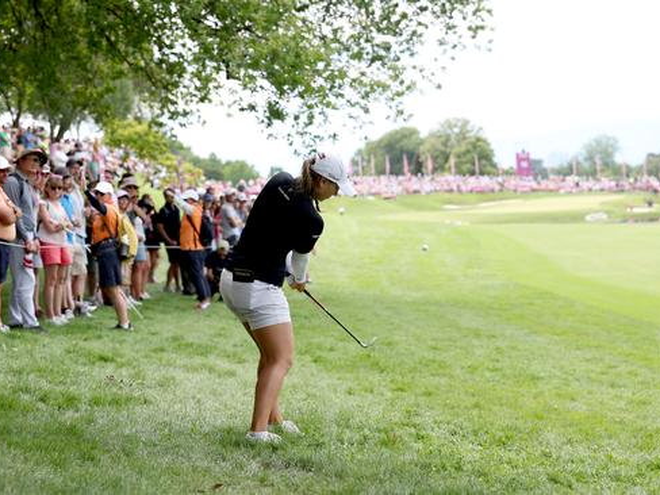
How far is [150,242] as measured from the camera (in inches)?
766

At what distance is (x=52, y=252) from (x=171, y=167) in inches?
1467

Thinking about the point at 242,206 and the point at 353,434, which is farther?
the point at 242,206

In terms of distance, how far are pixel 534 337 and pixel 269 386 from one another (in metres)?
9.89

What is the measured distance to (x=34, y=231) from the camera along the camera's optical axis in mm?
12523

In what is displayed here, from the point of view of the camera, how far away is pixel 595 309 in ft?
68.1

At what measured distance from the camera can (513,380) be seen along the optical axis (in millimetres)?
11377

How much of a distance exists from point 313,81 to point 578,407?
1058 centimetres

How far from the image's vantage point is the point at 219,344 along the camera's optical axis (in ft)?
42.6

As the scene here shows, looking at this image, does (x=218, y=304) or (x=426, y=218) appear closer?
(x=218, y=304)

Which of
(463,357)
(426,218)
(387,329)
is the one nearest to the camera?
(463,357)

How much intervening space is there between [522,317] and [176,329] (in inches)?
321

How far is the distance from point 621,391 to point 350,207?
63.2 metres

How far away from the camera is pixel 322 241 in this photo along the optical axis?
126ft

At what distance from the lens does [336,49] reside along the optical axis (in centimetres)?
2019

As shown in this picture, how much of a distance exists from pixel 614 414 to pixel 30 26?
49.9ft

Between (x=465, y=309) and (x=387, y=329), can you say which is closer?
(x=387, y=329)

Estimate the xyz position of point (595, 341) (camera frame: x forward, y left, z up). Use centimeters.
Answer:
(1561, -439, -155)

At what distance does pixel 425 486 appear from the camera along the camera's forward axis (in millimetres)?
6174

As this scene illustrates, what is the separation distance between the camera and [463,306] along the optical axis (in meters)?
21.5

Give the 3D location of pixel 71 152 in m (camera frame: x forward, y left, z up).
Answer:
(33.96, 9.38, 3.45)

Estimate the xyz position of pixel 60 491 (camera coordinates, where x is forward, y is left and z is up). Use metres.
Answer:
(5.09, 1.47, -1.33)

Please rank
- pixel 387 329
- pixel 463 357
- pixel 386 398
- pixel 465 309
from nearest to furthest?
pixel 386 398 → pixel 463 357 → pixel 387 329 → pixel 465 309
